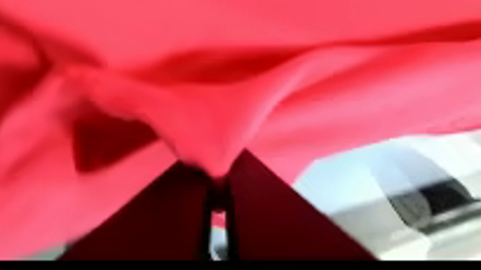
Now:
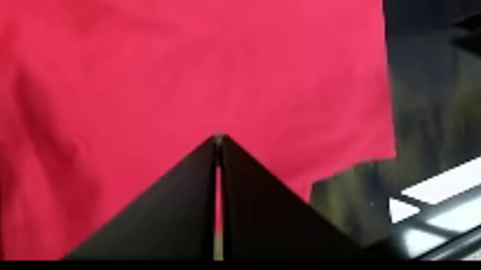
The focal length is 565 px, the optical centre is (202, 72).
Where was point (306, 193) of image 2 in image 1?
[476, 123]
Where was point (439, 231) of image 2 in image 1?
out of view
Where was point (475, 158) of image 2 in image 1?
out of view
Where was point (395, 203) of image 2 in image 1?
out of view
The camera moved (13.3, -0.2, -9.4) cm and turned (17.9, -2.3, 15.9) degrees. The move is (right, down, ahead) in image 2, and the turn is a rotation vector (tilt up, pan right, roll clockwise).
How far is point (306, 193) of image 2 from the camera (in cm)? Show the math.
Same point in image 1: (476, 123)
Lens distortion: small
Corrected for the turn = (476, 123) rotated by (-17.9, 2.3, -15.9) degrees = (551, 223)
Disparity in x = 551 - 306 = 245 px
Pixels from centre = 551 - 202 = 349 px
Depth = (focal length * move right - pixels from centre * move ahead) / disparity = (565 * 13.3 - 349 * (-9.4)) / 245 = (7514.5 - (-3280.6)) / 245 = 10795.1 / 245 = 44.1 cm
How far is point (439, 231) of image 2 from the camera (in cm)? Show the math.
Same point in image 1: out of view, so can't triangulate
Depth by eye ~ 52.9 cm
